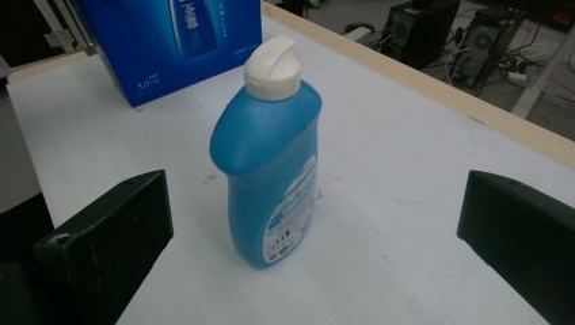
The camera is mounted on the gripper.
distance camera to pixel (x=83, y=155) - 0.383 meters
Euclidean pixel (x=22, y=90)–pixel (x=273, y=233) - 0.527 meters
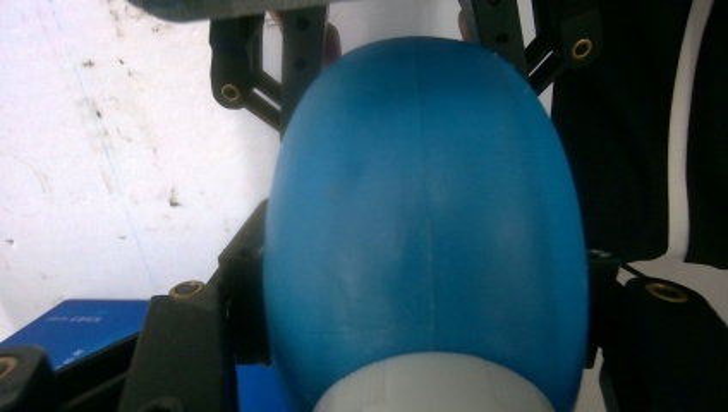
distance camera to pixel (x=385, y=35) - 0.216 meters
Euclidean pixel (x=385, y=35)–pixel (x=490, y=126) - 0.173 meters
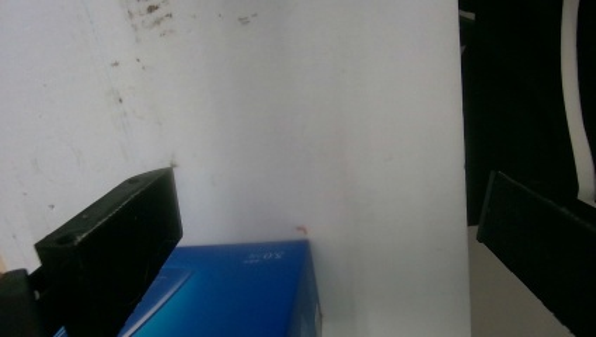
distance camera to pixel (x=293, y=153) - 0.271 meters
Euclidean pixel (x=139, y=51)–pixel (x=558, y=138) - 0.411 meters
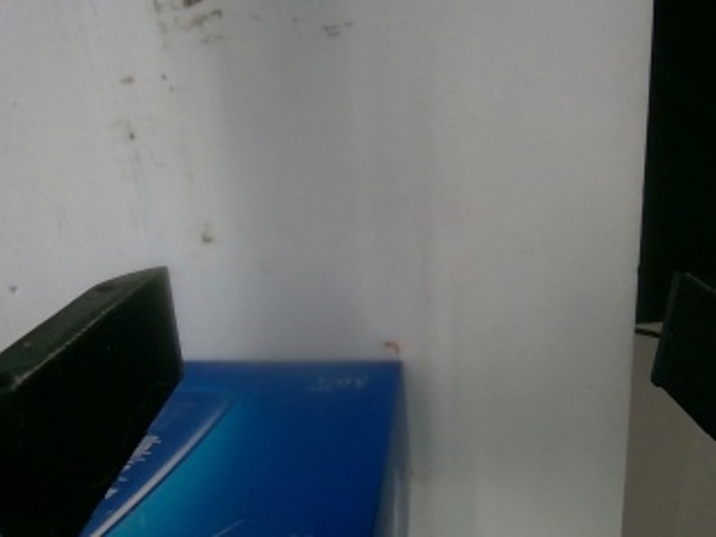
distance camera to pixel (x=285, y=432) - 0.246 meters
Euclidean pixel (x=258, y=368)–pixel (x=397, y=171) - 0.155 meters
